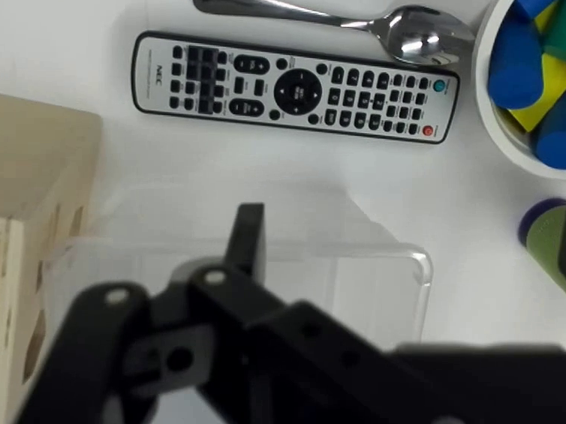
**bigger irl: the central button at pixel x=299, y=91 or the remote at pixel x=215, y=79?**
the remote

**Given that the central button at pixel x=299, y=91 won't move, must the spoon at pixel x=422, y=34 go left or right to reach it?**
left

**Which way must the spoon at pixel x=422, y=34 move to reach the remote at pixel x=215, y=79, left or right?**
left

